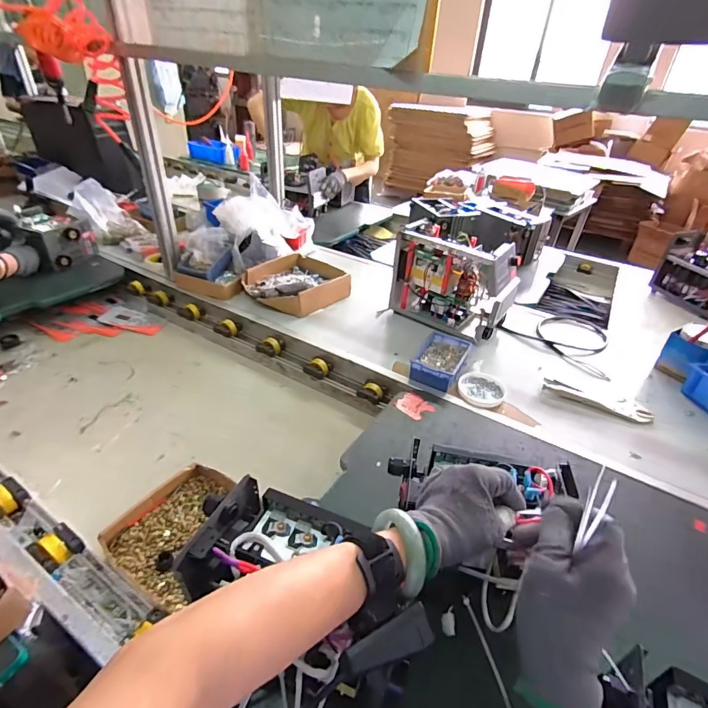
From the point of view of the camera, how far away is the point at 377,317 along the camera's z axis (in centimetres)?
112.7

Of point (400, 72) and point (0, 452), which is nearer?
point (400, 72)

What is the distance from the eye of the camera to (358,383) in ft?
3.033

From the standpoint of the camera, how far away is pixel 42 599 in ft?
1.636

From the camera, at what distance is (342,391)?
3.011ft

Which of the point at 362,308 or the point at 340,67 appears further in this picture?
the point at 362,308

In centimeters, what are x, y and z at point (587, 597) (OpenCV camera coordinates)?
(16.3, 17.0, 27.6)

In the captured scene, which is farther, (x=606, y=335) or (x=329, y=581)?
(x=606, y=335)

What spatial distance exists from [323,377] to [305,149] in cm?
157.0

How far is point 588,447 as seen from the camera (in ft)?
2.401

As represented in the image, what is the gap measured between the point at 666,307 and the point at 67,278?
189.6cm

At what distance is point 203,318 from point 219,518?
0.824 metres

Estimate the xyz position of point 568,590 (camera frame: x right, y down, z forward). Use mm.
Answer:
(151, 167, 279)

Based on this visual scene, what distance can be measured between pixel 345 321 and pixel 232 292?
0.330 meters

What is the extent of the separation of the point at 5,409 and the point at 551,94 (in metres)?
1.149

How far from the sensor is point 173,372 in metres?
0.995

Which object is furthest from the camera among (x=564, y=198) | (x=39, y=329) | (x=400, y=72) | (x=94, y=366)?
(x=564, y=198)

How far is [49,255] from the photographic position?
1192 mm

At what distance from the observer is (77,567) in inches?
22.76

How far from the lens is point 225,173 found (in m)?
2.537

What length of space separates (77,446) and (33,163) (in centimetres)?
166.7

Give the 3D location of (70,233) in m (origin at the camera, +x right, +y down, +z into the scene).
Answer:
(-0.836, -0.355, 1.228)

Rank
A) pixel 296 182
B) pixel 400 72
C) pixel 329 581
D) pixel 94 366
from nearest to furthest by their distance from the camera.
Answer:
pixel 329 581 → pixel 400 72 → pixel 94 366 → pixel 296 182
